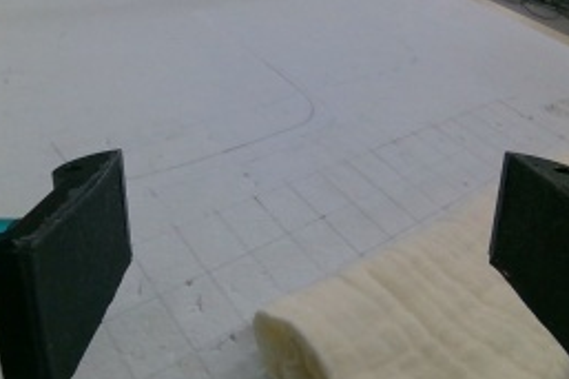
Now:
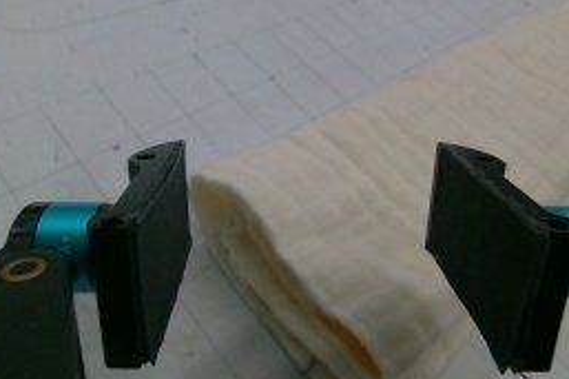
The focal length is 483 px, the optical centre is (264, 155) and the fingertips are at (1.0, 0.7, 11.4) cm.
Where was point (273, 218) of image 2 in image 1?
[327, 353]
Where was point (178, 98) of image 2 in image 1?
[241, 237]
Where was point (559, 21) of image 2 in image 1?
out of view
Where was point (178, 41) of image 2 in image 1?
[241, 184]
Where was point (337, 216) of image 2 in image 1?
[385, 351]
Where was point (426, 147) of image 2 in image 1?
[468, 285]
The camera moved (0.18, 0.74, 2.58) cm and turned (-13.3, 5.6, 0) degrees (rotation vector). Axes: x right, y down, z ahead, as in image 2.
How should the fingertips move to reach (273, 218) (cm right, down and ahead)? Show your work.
Match in image 1: (327, 353)
Lens distortion: small, but there's too little parallax to triangulate reliably
Estimated depth: about 11.9 cm
Right of the camera = (x - centre x) * depth / focal length = (273 - 264) * 11.9 / 483 = 0.2 cm
Down from the camera = (y - centre y) * depth / focal length = (218 - 155) * 11.9 / 483 = 1.6 cm
Offset = (right, down, depth) - fingertips = (0.2, 1.6, 11.9) - (1.0, 0.7, 11.4) = (-0.8, 0.9, 0.5) cm
Between the fingers? yes
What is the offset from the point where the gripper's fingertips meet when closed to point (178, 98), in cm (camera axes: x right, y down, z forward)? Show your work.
Match in image 1: (241, 237)
Lens distortion: small
With the camera's turn undone = (241, 237) rotated by (13.3, -5.6, 0) degrees = (194, 124)
Disparity in y = 124 - 98 = 26 px
Pixels from centre = 124 - 155 = -31 px
Depth = (focal length * move down - pixels from centre * move ahead) / disparity = (483 * 0.74 - (-31) * 2.58) / 26 = (357.42 - (-79.98)) / 26 = 437.4 / 26 = 16.8 cm
Right of the camera = (x - centre x) * depth / focal length = (178 - 264) * 16.8 / 483 = -3.0 cm
Down from the camera = (y - centre y) * depth / focal length = (98 - 155) * 16.8 / 483 = -2.0 cm
Offset = (right, down, depth) - fingertips = (-3.0, -2.0, 16.8) - (1.0, 0.7, 11.4) = (-4.0, -2.7, 5.4) cm
Between the fingers? no
